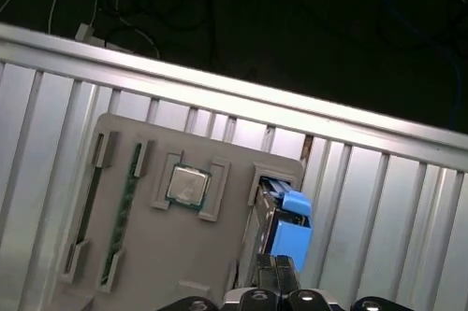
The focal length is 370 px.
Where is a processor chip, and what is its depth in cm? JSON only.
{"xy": [189, 184], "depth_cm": 35.1}
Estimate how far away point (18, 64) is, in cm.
37.1
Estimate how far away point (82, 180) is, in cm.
35.4
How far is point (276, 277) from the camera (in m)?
0.138
